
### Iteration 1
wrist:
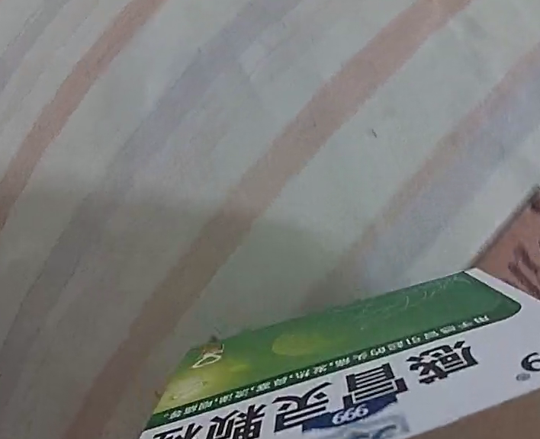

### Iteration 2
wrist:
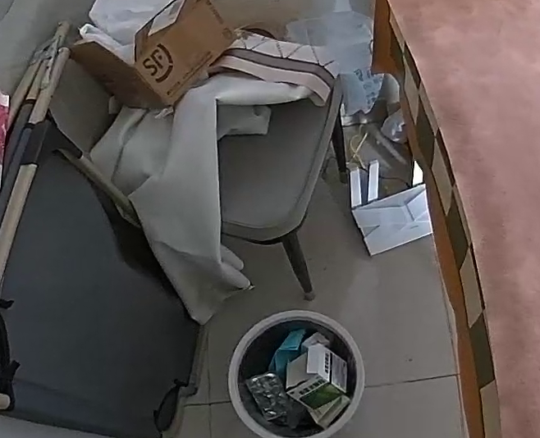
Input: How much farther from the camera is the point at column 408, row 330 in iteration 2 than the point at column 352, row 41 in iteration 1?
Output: 989mm
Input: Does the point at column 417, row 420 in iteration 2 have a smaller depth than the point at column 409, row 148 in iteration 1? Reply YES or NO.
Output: NO
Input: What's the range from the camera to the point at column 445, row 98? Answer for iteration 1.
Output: 151mm
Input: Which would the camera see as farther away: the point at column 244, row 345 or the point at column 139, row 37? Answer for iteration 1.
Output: The point at column 139, row 37
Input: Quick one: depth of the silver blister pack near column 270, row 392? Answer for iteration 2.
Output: 933mm
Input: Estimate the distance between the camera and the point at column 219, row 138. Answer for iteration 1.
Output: 161mm
